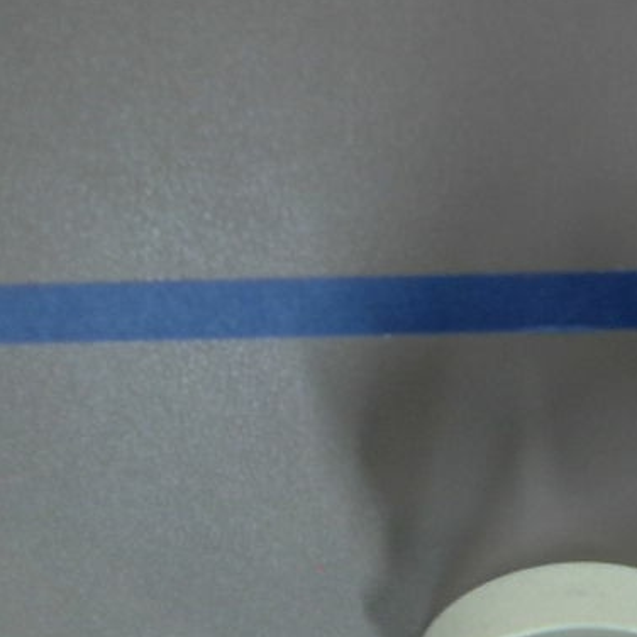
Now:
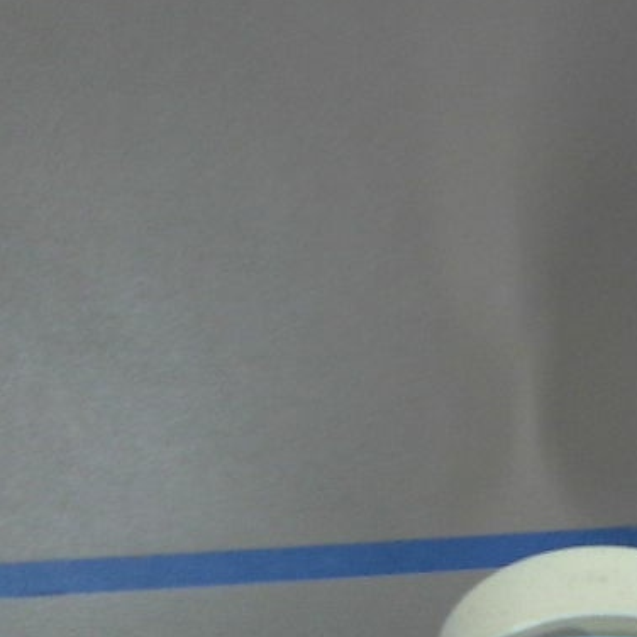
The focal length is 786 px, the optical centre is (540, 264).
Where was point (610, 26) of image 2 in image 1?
out of view
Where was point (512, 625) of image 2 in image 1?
moved
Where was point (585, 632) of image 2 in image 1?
moved
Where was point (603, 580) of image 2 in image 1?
moved
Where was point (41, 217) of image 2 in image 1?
out of view
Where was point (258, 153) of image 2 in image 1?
out of view
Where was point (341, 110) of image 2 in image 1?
out of view
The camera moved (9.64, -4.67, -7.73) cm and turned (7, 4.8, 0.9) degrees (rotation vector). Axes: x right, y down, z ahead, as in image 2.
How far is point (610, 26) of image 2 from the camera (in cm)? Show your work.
Same point in image 1: out of view, so can't triangulate
Depth by eye ≈ 17.6 cm
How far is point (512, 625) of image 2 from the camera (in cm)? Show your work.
Same point in image 1: it moved, so can't triangulate
Depth by eye ≈ 12.9 cm
